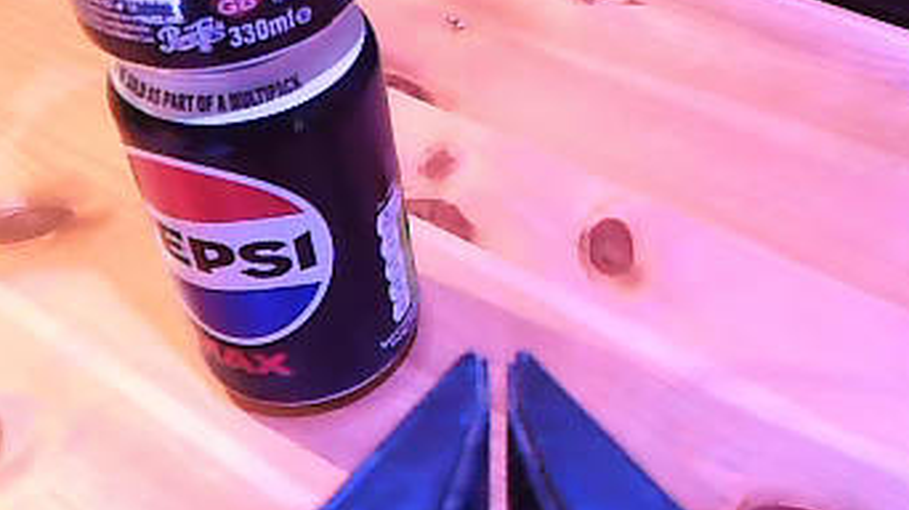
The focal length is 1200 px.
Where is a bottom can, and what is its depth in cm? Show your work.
Location: (275, 197)
Edges: (162, 250), (400, 191)
Span in the image = √((400 − 162)² + (250 − 191)²) = 245 px
Physical span ≈ 6.0 cm
Distance from the camera = focal length × physical span / span in the image = 1200 × 6.0 / 245 = 29.4 cm
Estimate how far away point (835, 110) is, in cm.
40.7
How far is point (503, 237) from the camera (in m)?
0.373
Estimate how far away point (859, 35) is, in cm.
43.7
